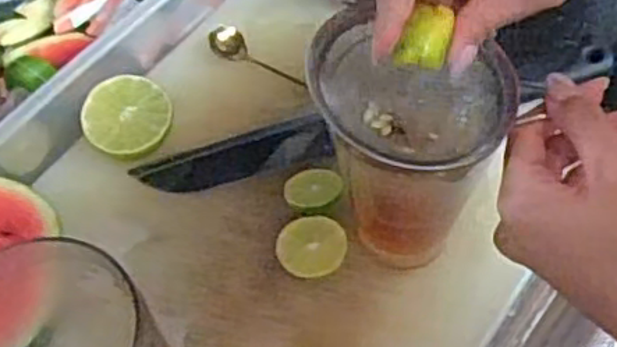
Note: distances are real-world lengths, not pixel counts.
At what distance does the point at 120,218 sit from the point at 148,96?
0.081 m

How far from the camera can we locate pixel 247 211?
50.9 cm

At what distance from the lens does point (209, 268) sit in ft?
1.604

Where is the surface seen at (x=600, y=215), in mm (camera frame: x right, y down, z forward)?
(118, 17, 319)

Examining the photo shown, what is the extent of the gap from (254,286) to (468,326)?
129 mm

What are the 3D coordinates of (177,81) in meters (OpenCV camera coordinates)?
(-0.093, -0.065, 0.565)

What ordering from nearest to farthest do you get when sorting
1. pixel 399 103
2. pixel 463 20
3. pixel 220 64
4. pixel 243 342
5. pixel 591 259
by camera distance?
pixel 591 259 < pixel 463 20 < pixel 399 103 < pixel 243 342 < pixel 220 64

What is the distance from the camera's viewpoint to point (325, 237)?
472mm

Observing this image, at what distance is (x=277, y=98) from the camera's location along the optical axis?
55.4cm

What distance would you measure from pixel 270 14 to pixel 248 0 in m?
0.022

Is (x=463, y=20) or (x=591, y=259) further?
(x=463, y=20)

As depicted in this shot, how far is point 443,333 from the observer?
462 millimetres

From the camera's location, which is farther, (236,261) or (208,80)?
(208,80)

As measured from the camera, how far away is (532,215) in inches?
13.03

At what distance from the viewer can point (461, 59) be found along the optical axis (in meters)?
0.356

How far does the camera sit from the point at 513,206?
1.110ft

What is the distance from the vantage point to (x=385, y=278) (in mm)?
477

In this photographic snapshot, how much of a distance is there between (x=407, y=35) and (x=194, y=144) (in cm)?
22.3

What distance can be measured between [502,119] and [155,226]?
241mm

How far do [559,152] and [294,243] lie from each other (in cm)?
17.0

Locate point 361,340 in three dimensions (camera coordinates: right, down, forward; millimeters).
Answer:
(31, 97, 461)

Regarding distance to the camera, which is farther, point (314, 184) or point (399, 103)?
point (314, 184)

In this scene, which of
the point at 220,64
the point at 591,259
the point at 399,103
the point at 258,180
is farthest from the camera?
the point at 220,64
